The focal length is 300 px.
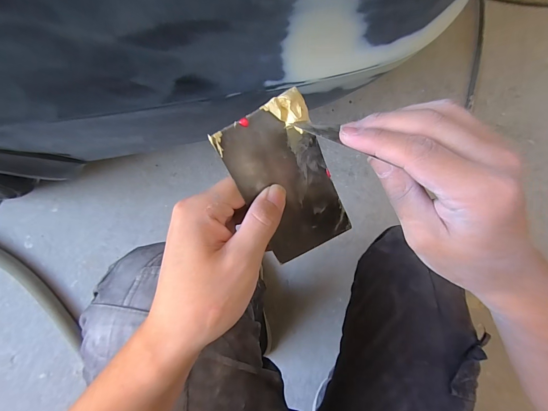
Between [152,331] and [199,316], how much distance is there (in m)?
0.03

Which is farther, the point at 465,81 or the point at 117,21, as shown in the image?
the point at 465,81

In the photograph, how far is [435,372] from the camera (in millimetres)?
388

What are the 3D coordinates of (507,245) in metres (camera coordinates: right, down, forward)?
(0.134, 0.023, 0.168)

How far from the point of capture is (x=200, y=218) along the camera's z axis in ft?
0.61

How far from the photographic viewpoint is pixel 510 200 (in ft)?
0.49

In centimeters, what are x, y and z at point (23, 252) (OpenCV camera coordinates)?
(-61.1, 11.5, 75.3)

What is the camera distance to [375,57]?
281mm

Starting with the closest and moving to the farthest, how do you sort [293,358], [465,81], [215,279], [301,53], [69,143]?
[215,279] → [301,53] → [69,143] → [293,358] → [465,81]

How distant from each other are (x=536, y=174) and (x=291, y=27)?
30.94 inches

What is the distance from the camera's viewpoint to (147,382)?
0.18 metres

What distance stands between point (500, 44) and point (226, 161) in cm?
95.0

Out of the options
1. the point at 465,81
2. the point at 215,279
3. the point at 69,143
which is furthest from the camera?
the point at 465,81

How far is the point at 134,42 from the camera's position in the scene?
0.25 metres

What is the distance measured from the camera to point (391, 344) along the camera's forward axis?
40.7cm

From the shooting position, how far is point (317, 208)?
24.1cm

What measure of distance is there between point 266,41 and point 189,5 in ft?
0.22

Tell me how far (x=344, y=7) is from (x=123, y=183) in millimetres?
735

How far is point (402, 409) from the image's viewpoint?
0.37 m

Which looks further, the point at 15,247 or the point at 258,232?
the point at 15,247

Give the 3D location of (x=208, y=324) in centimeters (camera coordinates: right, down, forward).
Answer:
(-3.9, 7.1, 18.0)

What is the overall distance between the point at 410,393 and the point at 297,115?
38.0 centimetres
